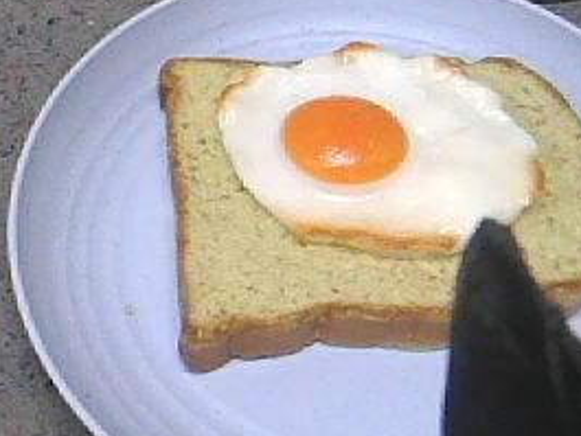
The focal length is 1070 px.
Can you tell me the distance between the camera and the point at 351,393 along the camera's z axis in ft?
1.081

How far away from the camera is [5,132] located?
1.271 feet

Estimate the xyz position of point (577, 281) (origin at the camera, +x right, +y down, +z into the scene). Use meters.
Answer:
(0.085, 0.018, 0.332)

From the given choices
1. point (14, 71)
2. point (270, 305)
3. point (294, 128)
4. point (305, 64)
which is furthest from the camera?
point (14, 71)

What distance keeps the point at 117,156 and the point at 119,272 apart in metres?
0.045

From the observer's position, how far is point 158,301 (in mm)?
341

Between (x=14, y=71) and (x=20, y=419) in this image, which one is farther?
(x=14, y=71)

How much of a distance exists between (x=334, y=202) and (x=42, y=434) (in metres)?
0.111

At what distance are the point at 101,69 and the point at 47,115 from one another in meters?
0.030

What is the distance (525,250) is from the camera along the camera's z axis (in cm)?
33.7

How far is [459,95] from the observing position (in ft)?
1.192

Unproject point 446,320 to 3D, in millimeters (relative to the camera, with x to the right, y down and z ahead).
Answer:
(46, 30, 326)

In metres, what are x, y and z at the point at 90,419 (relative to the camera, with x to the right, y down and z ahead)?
(-0.053, 0.053, 0.288)

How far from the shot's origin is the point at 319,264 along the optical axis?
1.079ft

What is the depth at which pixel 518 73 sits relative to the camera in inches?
14.98

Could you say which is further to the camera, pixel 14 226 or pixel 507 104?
pixel 507 104

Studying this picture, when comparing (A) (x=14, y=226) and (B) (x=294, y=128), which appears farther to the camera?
(B) (x=294, y=128)

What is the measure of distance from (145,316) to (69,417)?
1.49 inches

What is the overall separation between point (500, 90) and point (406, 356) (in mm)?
99

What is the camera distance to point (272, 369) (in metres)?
0.331

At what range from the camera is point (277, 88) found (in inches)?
14.23

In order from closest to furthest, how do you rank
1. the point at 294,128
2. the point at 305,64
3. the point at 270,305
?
the point at 270,305
the point at 294,128
the point at 305,64

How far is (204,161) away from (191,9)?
7.0 centimetres
